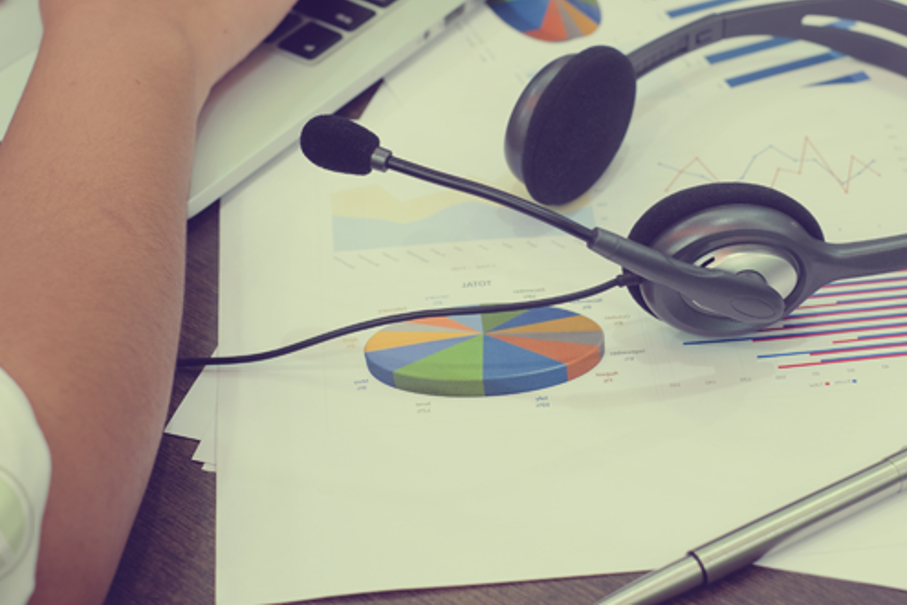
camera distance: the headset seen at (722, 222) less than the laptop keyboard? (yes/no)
Yes

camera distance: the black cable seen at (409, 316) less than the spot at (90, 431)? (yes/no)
No

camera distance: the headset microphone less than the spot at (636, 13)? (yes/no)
Yes

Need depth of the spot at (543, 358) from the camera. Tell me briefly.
Approximately 39.8 cm.

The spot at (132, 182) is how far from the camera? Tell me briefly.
39.0 cm or so.

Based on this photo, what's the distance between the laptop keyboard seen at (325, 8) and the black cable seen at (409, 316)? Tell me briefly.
I'd say 15.2 cm.

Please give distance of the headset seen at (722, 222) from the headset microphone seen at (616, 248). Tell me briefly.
It comes to 3.2 cm.

